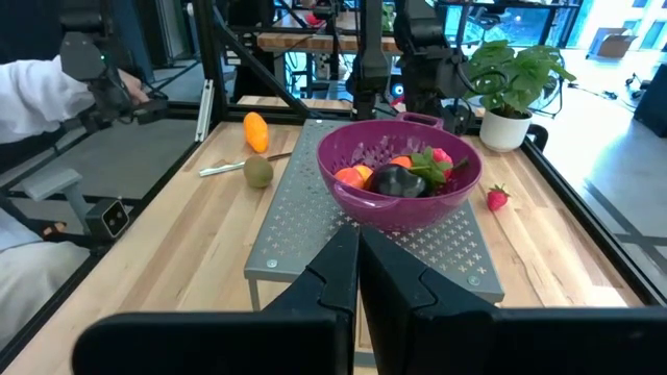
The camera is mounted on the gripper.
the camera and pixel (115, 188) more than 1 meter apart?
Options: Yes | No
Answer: Yes
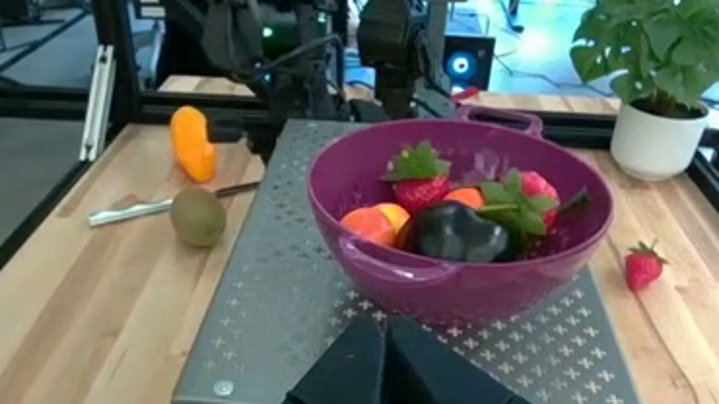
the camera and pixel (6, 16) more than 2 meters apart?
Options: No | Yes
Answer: Yes
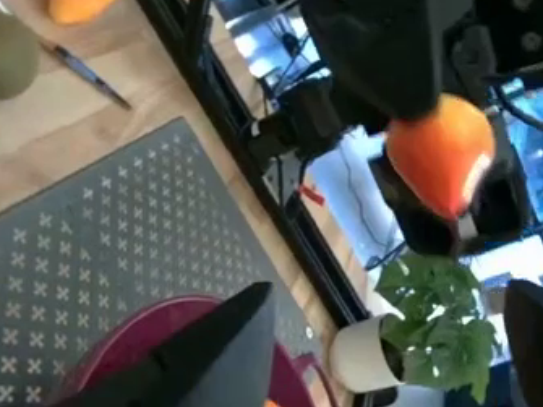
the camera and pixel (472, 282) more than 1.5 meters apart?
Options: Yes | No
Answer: No
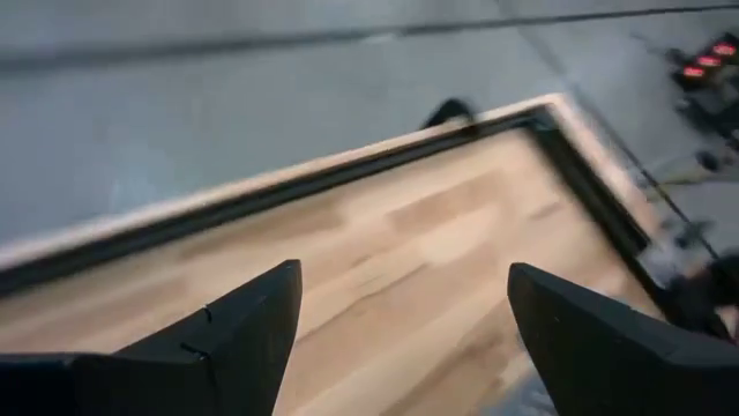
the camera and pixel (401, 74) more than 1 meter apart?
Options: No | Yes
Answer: Yes
